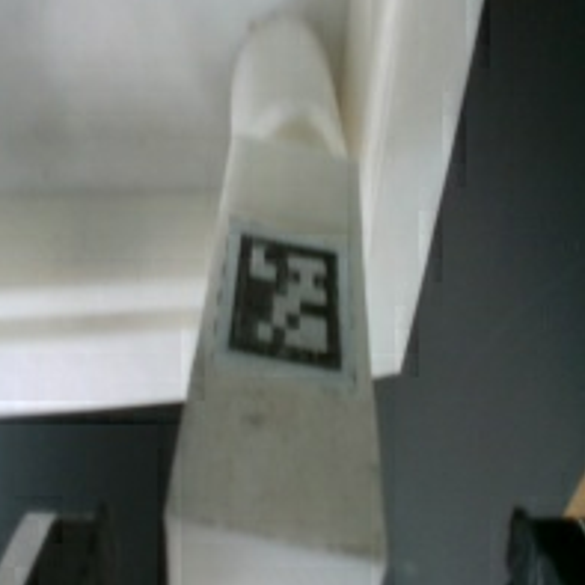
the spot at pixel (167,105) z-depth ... 15 cm
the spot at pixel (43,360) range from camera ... 15 cm
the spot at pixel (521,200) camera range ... 18 cm
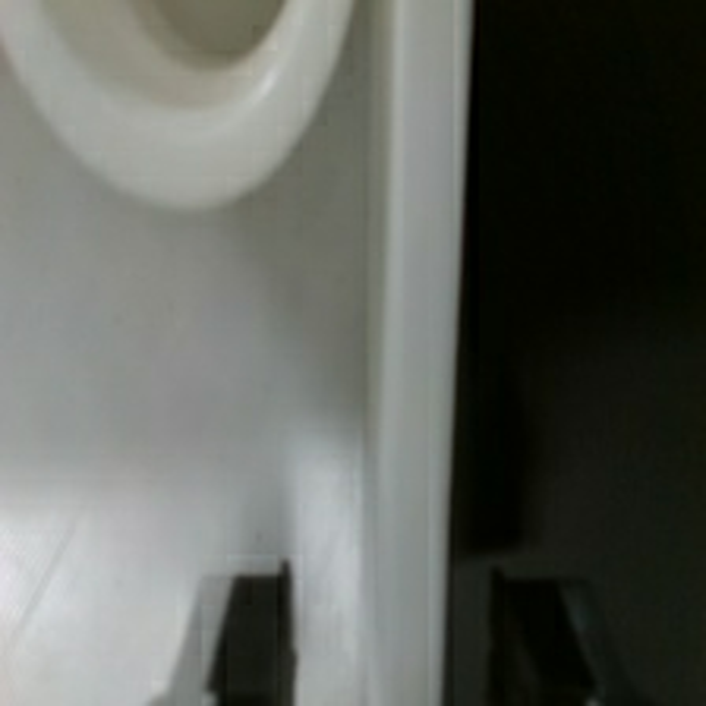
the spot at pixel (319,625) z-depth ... 10 cm
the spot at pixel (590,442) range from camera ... 10 cm
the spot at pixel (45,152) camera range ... 8 cm
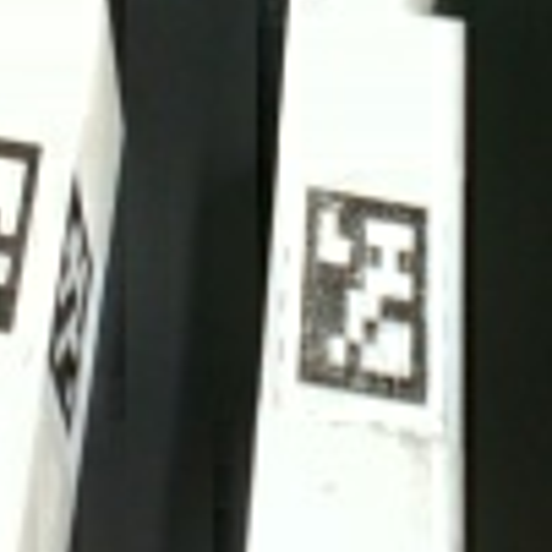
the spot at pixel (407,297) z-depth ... 13 cm
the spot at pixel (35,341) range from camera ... 13 cm
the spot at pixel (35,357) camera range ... 13 cm
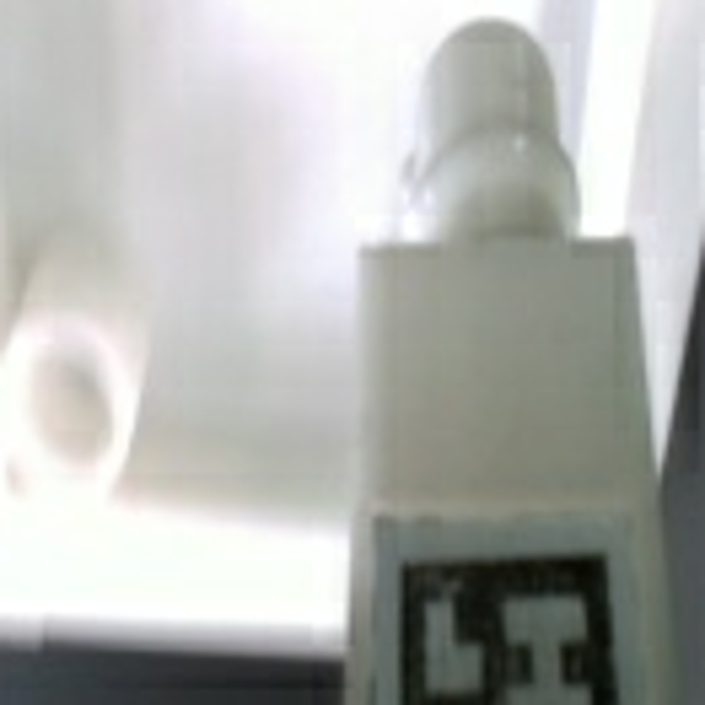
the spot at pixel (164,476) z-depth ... 25 cm
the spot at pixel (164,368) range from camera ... 25 cm
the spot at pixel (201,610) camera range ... 25 cm
